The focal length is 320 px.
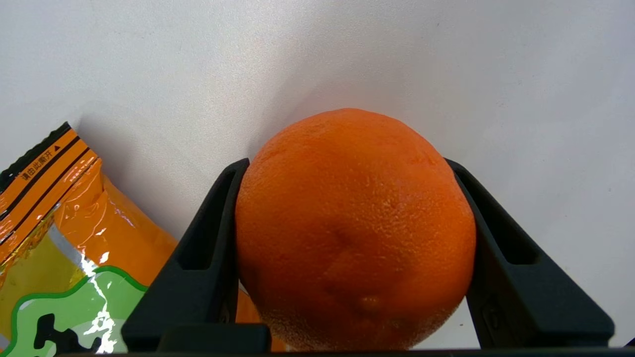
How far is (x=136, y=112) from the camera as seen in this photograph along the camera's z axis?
0.406ft

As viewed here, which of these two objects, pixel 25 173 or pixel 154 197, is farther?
pixel 154 197

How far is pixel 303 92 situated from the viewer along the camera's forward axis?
12.5 cm

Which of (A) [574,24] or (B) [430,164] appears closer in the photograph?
(B) [430,164]

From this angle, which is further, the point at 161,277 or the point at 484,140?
the point at 484,140

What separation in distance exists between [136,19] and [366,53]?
0.273 feet

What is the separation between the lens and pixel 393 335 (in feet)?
0.252

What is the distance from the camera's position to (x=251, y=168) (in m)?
0.092

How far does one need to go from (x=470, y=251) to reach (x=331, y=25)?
9.0 centimetres

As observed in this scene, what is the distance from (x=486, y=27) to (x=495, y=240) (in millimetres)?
82

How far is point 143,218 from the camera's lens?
123 mm

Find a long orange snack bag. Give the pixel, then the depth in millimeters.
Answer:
(54, 233), 110 millimeters

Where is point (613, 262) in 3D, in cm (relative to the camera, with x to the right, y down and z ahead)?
(15.3, 4.2, 16.7)

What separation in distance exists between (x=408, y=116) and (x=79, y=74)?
0.127 m

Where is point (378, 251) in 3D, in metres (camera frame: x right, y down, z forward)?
(0.013, 0.016, 0.073)

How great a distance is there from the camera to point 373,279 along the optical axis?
0.073 metres

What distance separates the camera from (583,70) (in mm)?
128

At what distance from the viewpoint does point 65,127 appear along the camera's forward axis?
115mm
